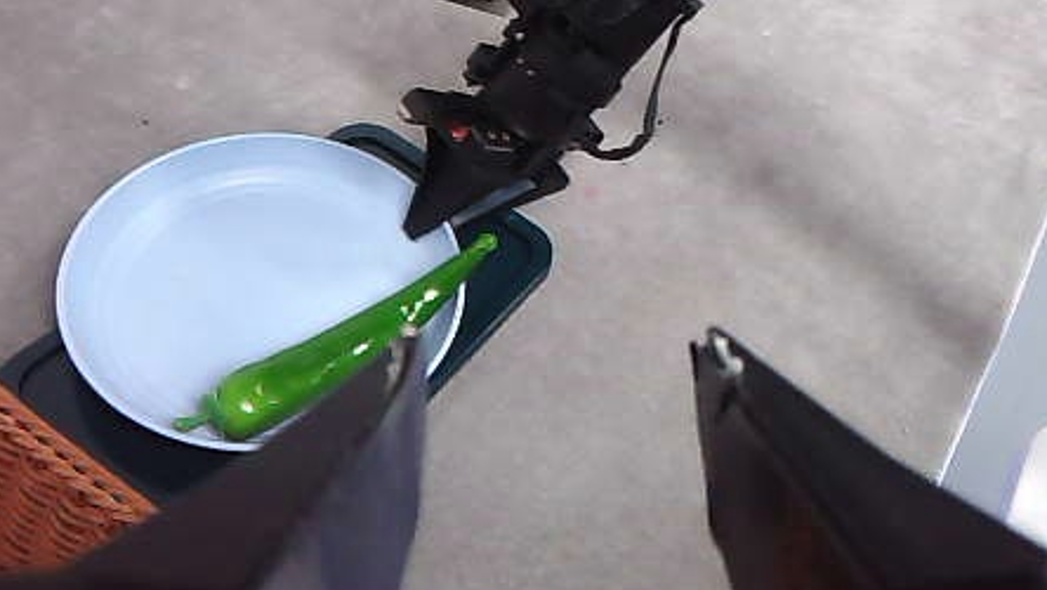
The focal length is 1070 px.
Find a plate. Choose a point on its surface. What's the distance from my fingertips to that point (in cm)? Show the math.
Where the fingertips would meet: at (564, 366), depth ≈ 13.3 cm
Plate: at (229, 248), depth ≈ 59.5 cm
Forward = object depth − fingertip depth = 59.5 − 13.3 = 46.2 cm
Right of the fingertips ≈ -18.6 cm
Down from the fingertips ≈ 2.8 cm
Straight-line distance = √(forward² + right² + down²) = √(46.2² + (-18.6)² + 2.8²) = 49.9 cm
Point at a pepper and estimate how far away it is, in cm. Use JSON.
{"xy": [260, 395], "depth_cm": 51.8}
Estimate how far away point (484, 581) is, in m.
0.486
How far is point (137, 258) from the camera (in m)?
0.580
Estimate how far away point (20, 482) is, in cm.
43.9
